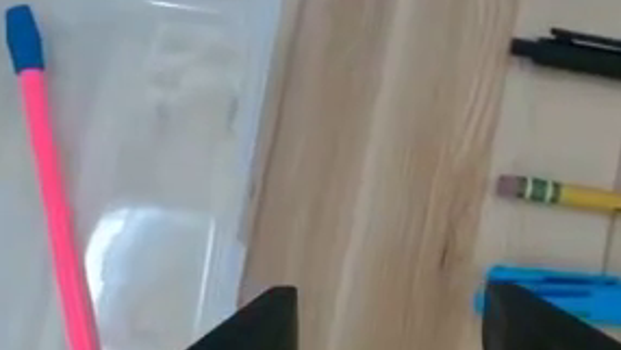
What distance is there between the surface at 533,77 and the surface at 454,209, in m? 0.056 m
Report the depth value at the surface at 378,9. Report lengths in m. 0.260 m
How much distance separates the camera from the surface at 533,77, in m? 0.252 m
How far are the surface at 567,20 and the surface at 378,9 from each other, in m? 0.069 m
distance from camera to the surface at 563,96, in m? 0.250 m
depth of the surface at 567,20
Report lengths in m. 0.254 m
